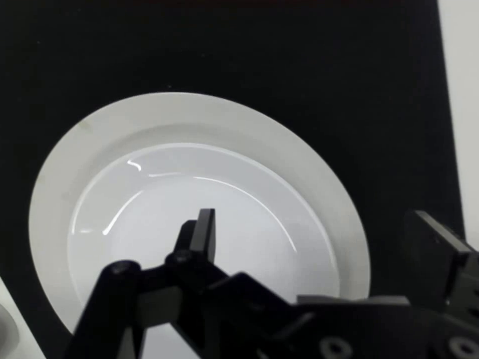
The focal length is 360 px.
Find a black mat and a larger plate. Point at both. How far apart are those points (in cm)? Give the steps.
Black mat: pixel (235, 45), depth ≈ 21.5 cm
Larger plate: pixel (165, 112), depth ≈ 21.3 cm
Difference across the image ≈ 5.7 cm
Depth difference = 21.5 - 21.3 = 0.2 cm
Straight-line distance = sqrt(difference across the image^2 + depth difference^2) = sqrt(5.7^2 + 0.2^2) = 5.7 cm
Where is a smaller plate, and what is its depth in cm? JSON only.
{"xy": [245, 199], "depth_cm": 23.8}
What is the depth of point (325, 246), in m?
0.23
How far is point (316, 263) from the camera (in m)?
0.24
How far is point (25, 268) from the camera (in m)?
0.30
